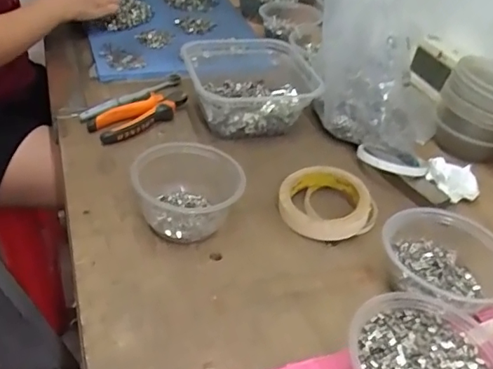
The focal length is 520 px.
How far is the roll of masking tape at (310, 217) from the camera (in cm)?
58.3
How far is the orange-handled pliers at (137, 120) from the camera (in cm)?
70.8
